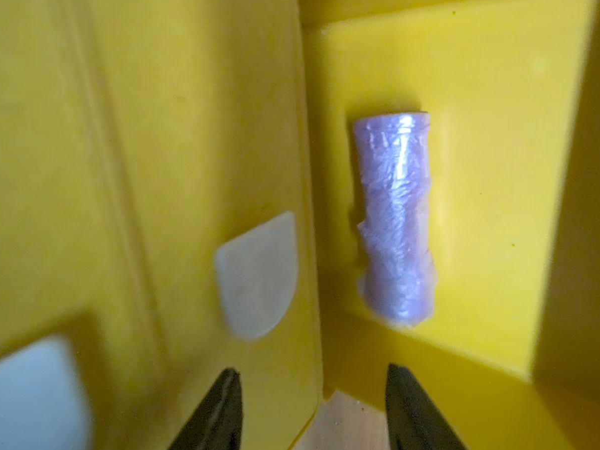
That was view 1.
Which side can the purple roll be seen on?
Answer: right
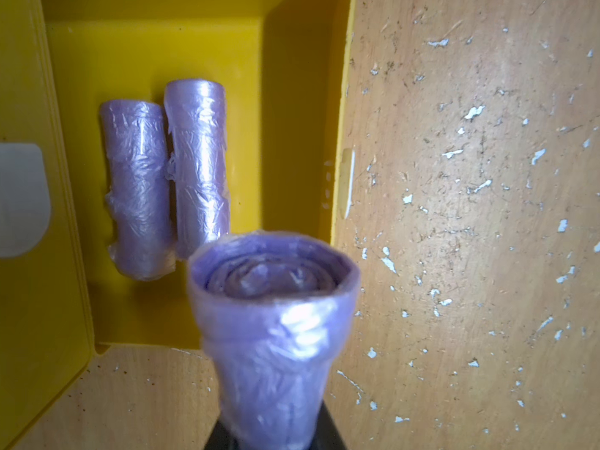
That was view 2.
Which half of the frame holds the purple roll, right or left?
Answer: left
